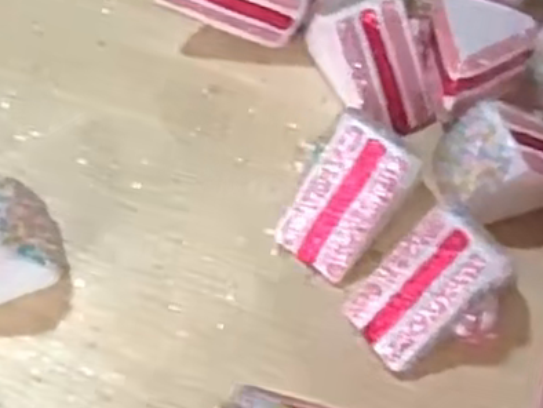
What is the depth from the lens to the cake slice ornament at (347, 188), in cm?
55.0
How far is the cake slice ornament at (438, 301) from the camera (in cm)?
52.2
